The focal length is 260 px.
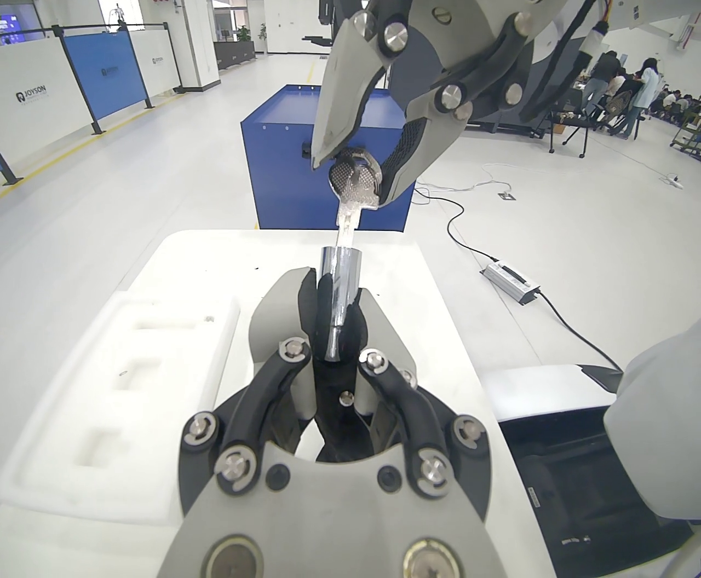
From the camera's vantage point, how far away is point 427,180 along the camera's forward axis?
2.413 metres

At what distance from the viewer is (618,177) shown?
2.824 m

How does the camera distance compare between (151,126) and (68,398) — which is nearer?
(68,398)

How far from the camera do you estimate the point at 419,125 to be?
116mm

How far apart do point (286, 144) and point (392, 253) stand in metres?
0.339

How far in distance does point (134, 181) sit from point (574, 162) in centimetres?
482.8

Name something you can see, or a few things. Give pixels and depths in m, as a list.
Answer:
- key blade [345,229]: 0.121 m
- chrome lock cylinder [339,306]: 0.111 m
- power brick [510,279]: 1.380 m
- blue cabinet [285,163]: 0.602 m
- white foam tray [109,382]: 0.321 m

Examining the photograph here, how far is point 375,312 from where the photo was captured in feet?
0.351

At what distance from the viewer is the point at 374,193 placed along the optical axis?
0.125m

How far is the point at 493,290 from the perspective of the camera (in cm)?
141.6

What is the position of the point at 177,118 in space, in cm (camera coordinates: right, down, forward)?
(-227.6, -252.9, 360.8)

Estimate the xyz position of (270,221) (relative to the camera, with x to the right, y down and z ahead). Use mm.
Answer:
(-174, -195, 707)

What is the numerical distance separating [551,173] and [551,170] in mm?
106

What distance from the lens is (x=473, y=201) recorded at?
2154mm

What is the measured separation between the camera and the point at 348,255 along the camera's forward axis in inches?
4.65

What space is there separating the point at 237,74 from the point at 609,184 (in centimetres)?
710.5

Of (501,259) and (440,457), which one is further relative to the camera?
(501,259)

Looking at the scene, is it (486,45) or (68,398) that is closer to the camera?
(486,45)
